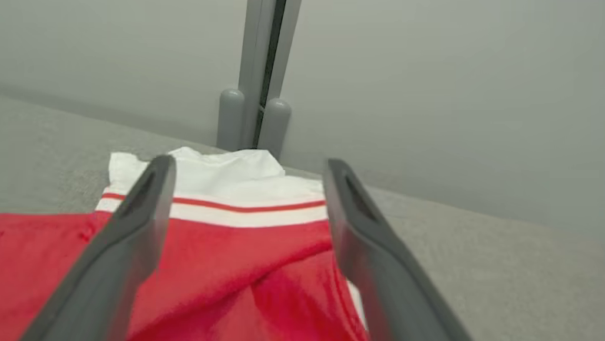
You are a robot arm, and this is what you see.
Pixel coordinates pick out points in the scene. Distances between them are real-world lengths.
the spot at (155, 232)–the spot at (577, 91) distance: 55.6 centimeters
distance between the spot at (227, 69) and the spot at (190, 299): 41.4 centimeters
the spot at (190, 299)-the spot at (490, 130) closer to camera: the spot at (190, 299)
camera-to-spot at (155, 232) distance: 8.5 centimeters
